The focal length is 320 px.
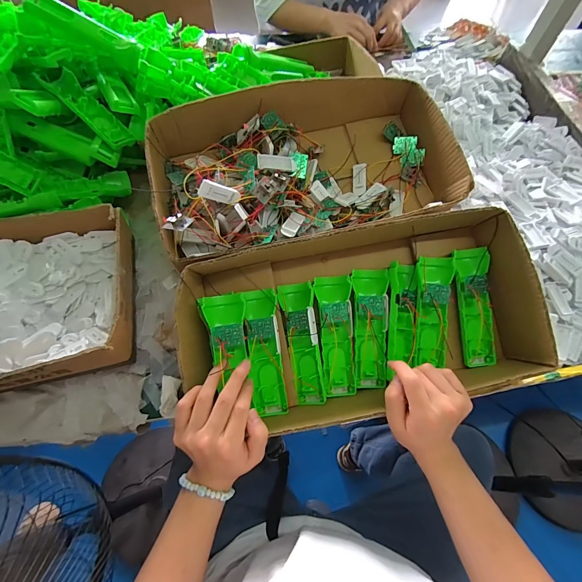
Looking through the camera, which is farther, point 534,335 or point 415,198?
point 415,198

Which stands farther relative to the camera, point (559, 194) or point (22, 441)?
point (559, 194)

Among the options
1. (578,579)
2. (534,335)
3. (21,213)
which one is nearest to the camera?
(534,335)

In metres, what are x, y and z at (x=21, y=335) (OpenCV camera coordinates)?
(-0.339, 0.056, 0.404)

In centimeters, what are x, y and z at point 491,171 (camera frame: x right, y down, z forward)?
(36.7, -21.9, 58.7)

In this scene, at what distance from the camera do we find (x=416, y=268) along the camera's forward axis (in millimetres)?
439

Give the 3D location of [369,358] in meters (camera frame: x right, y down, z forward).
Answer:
(0.106, 0.091, 0.434)

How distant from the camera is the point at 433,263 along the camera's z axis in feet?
1.50

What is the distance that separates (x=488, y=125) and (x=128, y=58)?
70.6 cm

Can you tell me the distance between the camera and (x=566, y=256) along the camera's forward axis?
18.81 inches

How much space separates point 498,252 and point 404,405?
0.25 meters

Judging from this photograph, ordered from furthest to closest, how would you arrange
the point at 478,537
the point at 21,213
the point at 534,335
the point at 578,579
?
the point at 578,579 → the point at 21,213 → the point at 534,335 → the point at 478,537

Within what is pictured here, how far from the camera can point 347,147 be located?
0.53m

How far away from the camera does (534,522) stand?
1073 millimetres

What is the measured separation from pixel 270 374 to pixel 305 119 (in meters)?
0.40

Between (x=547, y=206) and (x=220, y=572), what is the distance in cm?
75.2

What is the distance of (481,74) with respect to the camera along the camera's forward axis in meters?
0.76

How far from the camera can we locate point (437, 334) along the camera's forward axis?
432 millimetres

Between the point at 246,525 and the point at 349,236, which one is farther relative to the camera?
the point at 246,525

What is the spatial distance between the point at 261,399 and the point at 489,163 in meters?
0.60

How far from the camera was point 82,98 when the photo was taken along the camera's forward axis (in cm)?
49.5

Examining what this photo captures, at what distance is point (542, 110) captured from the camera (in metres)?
0.69

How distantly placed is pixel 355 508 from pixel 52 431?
521mm
